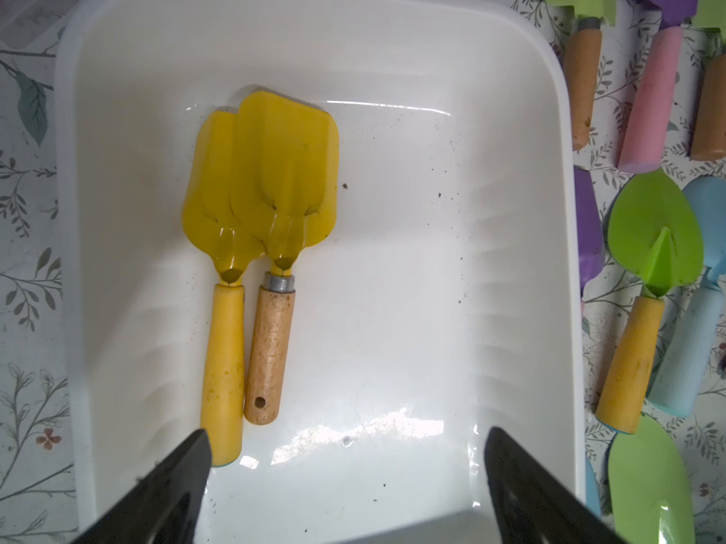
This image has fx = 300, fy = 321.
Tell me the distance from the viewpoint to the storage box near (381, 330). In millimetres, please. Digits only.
218
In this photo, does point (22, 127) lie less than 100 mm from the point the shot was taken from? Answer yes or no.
No.
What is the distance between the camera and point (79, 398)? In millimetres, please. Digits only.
119
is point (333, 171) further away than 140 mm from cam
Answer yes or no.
Yes.
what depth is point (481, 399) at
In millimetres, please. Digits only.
233
